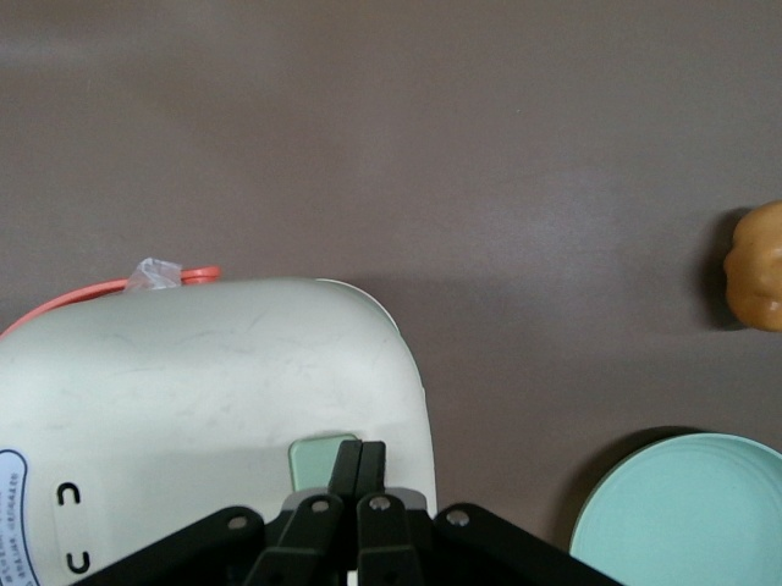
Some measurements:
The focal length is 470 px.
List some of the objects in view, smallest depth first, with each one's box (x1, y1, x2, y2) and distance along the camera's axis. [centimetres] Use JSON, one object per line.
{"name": "white toaster", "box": [0, 278, 436, 586], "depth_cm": 16.7}
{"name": "orange toy vegetable", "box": [723, 201, 782, 332], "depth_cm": 31.4}
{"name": "mint green plate", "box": [571, 433, 782, 586], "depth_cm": 35.3}

